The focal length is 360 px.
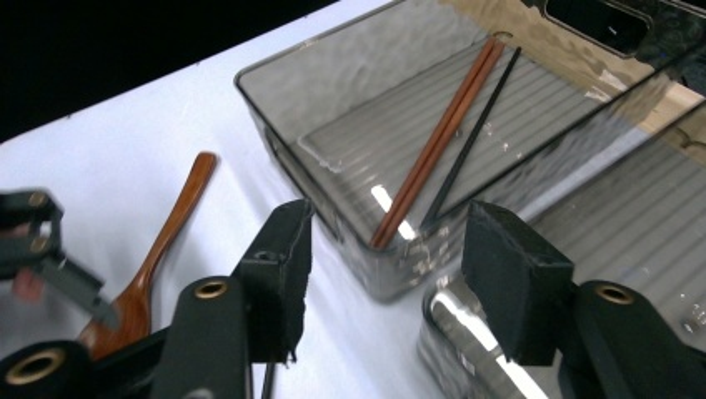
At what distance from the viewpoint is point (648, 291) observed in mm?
203

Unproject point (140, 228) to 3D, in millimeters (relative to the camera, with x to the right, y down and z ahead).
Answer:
(-152, 20, 259)

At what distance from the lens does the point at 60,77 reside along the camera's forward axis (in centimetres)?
36.5

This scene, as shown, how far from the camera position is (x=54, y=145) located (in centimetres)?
31.5

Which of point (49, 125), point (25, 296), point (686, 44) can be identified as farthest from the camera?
point (49, 125)

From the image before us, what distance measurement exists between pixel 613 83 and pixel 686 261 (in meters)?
0.146

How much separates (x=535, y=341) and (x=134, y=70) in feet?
1.446

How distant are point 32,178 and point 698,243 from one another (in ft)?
1.575

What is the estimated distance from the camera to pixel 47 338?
0.726 ft

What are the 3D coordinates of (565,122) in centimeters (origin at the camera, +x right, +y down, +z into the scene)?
(16.5, -6.1, 27.7)

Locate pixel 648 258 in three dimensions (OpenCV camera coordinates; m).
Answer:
(0.177, 0.035, 0.214)

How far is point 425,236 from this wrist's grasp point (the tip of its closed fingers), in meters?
0.051

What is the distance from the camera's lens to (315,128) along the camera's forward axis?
0.295 metres

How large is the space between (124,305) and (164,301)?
2.2cm

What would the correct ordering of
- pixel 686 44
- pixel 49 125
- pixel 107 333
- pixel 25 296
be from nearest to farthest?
pixel 25 296, pixel 107 333, pixel 686 44, pixel 49 125

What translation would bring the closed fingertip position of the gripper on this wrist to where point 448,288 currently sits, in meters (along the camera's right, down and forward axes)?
(0.029, 0.027, 0.031)

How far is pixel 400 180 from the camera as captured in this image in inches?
10.32

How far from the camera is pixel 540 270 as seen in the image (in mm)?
68

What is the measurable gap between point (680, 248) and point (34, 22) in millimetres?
550

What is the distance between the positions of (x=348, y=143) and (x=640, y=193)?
0.667 feet

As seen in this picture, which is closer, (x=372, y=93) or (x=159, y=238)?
(x=159, y=238)

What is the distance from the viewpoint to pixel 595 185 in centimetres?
16.9

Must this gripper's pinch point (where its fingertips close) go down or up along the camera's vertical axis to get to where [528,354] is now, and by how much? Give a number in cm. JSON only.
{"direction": "down", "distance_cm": 2.4}

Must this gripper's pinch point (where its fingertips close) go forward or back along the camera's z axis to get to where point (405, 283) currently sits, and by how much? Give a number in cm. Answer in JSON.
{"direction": "forward", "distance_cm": 8.7}

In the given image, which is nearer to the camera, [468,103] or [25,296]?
[25,296]

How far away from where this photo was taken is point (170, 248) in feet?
0.816

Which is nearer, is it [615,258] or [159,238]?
[615,258]
